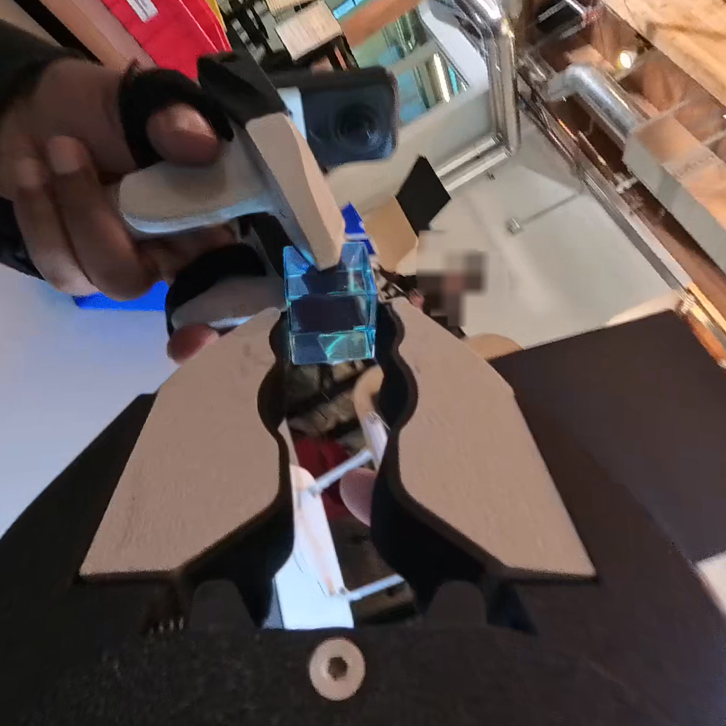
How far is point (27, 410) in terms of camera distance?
32.7cm

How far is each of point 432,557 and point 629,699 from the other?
2.7 cm

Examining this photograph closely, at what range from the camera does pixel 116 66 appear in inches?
25.64

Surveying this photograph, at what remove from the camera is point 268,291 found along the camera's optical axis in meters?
0.174

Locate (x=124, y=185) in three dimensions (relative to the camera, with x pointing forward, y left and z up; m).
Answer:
(0.134, 0.073, 0.054)

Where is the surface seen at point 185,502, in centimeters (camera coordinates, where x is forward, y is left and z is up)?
(7.2, 2.8, -2.1)

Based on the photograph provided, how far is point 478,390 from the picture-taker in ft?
0.316

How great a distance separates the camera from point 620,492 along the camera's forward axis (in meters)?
0.077

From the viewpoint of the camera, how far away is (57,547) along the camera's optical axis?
0.064 metres

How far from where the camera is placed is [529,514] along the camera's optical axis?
7.3cm

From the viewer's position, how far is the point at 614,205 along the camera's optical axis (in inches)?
180.41

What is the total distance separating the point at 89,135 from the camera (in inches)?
6.60

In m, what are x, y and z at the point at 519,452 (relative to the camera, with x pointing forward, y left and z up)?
(0.083, -0.027, -0.015)
